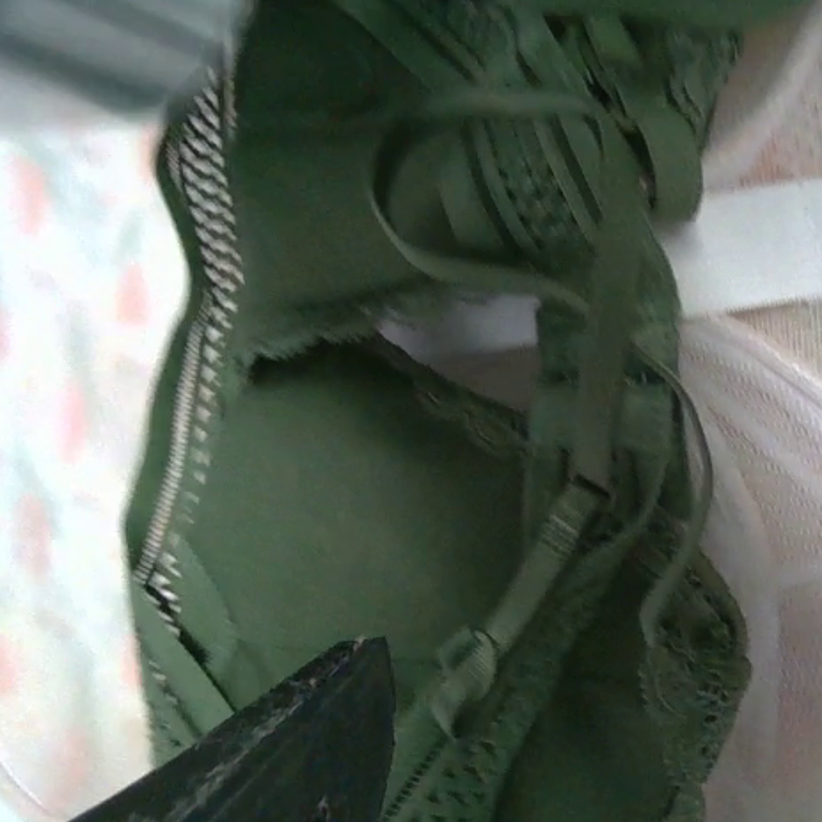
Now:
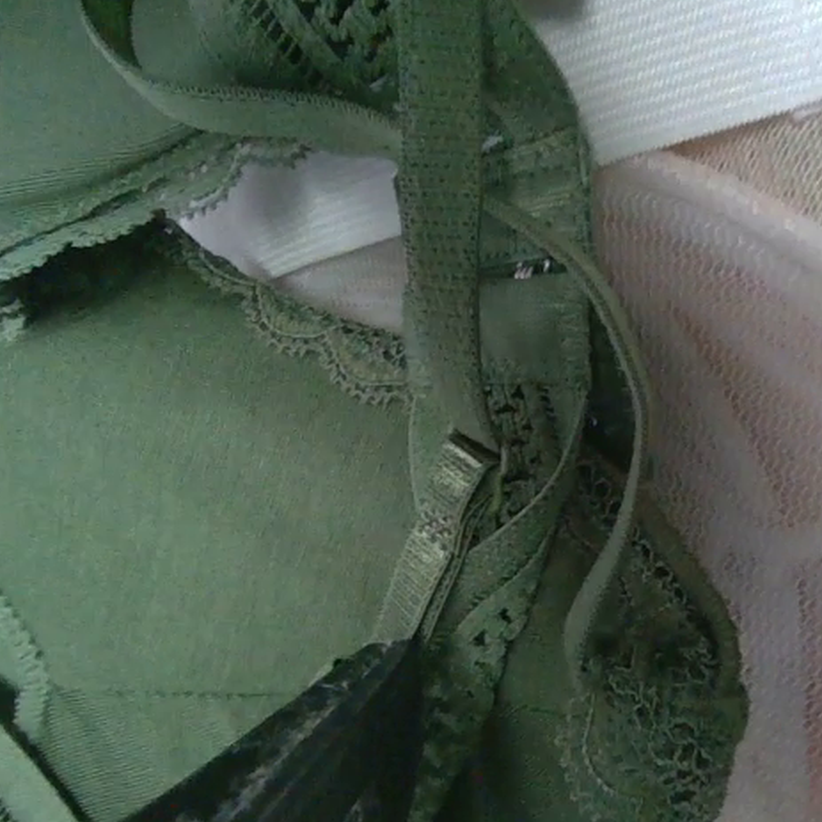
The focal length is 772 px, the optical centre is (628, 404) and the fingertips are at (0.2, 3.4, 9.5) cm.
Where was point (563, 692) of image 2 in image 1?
[639, 648]
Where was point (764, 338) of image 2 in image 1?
[774, 435]
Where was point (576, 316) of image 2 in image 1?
[665, 412]
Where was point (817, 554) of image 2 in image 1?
[797, 579]
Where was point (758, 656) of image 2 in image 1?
[750, 647]
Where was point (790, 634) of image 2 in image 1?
[773, 633]
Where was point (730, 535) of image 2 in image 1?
[738, 563]
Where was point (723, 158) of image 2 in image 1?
[760, 322]
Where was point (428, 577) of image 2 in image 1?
[549, 572]
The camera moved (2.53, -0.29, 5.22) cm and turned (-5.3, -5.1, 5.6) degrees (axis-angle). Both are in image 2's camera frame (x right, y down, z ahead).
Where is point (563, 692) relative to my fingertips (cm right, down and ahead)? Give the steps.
In image 1: (639, 648)
Lens distortion: small
With the camera's turn undone = (639, 648) rotated by (5.3, 5.1, -5.6) degrees = (727, 567)
Parallax in x = 727 − 563 = 164 px
Pixels from centre = 727 − 628 = 99 px
Depth = (focal length × move right − pixels from centre × move ahead) ÷ parallax = (772 × 2.53 − 99 × 5.22) ÷ 164 = (1953.16 − 516.78) ÷ 164 = 1436.38 ÷ 164 = 8.8 cm
Right of the camera = (x − centre x) × depth ÷ focal length = (563 − 628) × 8.8 ÷ 772 = -0.7 cm
Down from the camera = (y − centre y) × depth ÷ focal length = (692 − 404) × 8.8 ÷ 772 = 3.3 cm
From the fingertips = (right, down, depth) − fingertips = (-0.7, 3.3, 8.8) − (0.2, 3.4, 9.5) = (-0.9, -0.1, -0.7) cm
Between the fingers? yes
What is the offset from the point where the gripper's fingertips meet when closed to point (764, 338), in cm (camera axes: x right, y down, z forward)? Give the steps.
In image 1: (774, 435)
Lens distortion: small
With the camera's turn undone = (774, 435) rotated by (5.3, 5.1, -5.6) degrees = (846, 345)
Parallax in x = 846 − 764 = 82 px
Pixels from centre = 846 − 628 = 218 px
Depth = (focal length × move right − pixels from centre × move ahead) ÷ parallax = (772 × 2.53 − 218 × 5.22) ÷ 82 = (1953.16 − 1137.96) ÷ 82 = 815.2 ÷ 82 = 9.9 cm
Right of the camera = (x − centre x) × depth ÷ focal length = (764 − 628) × 9.9 ÷ 772 = 1.7 cm
Down from the camera = (y − centre y) × depth ÷ focal length = (338 − 404) × 9.9 ÷ 772 = -0.8 cm
From the fingertips = (right, down, depth) − fingertips = (1.7, -0.8, 9.9) − (0.2, 3.4, 9.5) = (1.5, -4.2, 0.4) cm
Between the fingers? no
